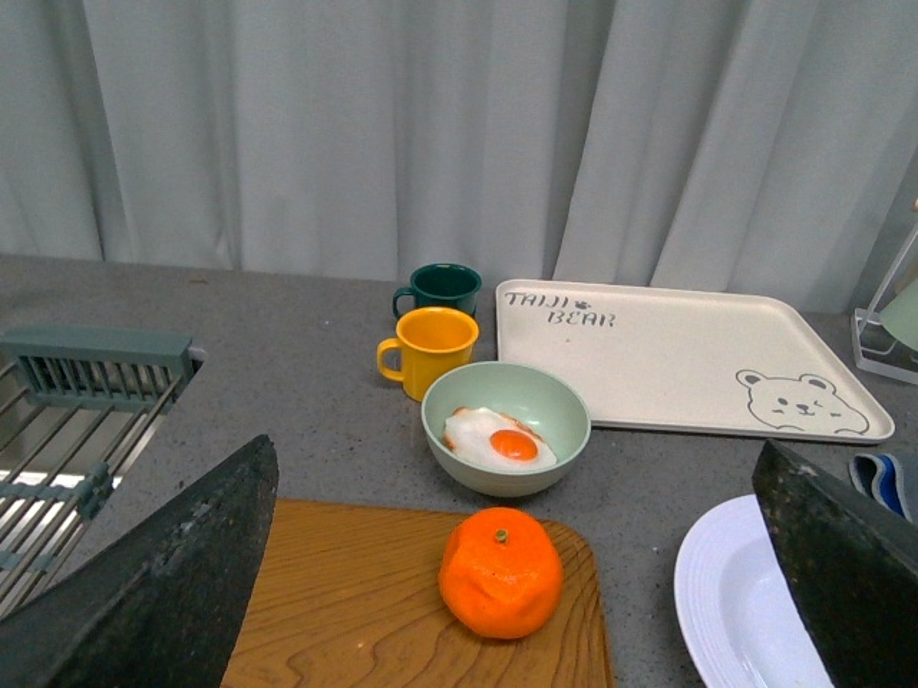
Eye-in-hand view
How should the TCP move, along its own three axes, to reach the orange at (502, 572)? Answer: The gripper should go 0.015 meters right, 0.199 meters down and 0.136 meters forward.
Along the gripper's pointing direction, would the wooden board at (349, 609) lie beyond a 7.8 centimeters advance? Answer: Yes.
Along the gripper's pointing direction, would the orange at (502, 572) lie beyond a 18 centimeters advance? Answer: No.
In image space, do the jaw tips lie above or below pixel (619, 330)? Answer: In the 2D image, the jaw tips are below pixel (619, 330).
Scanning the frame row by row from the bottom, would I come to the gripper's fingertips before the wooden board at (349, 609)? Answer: No.
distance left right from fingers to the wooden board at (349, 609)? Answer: 0.077 meters left, more or less.
